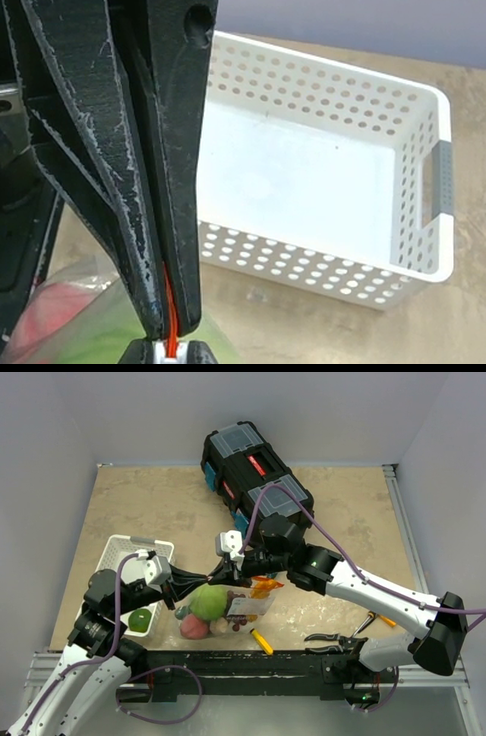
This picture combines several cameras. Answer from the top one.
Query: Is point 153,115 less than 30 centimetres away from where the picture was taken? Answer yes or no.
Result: yes
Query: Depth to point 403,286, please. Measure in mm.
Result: ~417 millimetres
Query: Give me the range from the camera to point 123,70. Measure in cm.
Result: ~12.3 centimetres
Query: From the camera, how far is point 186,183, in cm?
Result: ~13.3 centimetres
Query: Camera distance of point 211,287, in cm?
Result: ~44.6 centimetres
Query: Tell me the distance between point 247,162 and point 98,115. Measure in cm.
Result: ~41.2 centimetres
